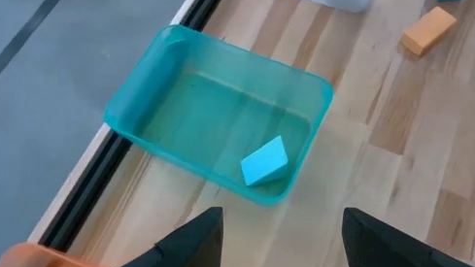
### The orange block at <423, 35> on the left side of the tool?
nope

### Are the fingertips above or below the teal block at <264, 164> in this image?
below

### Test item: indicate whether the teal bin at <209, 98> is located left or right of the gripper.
left

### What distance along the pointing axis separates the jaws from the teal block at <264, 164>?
7.5 inches

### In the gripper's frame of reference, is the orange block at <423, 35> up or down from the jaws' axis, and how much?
up 3.0 inches

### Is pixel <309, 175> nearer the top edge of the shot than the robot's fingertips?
yep

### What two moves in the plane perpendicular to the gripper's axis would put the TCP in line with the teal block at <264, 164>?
left 0.2 inches / down 1.8 inches

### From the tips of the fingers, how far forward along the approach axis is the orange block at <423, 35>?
11.5 inches

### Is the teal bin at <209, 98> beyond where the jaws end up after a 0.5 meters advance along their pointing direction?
nope

